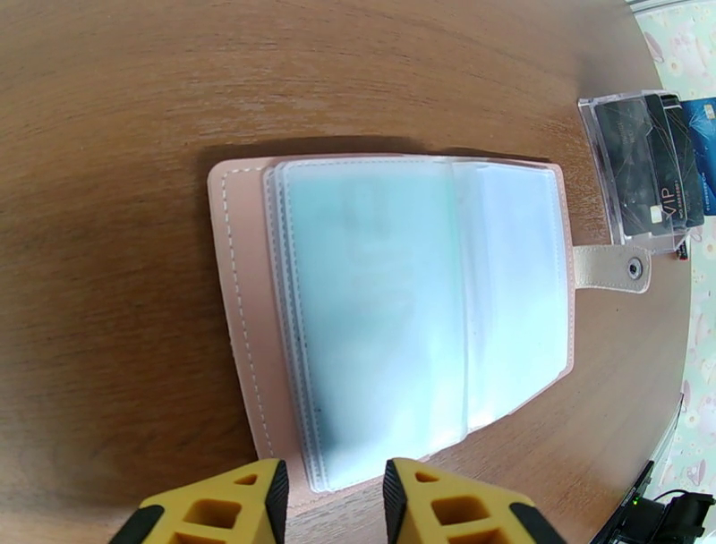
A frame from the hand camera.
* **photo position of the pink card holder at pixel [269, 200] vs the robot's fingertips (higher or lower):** higher
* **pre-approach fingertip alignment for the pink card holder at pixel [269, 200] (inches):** left 0.8, then up 2.4
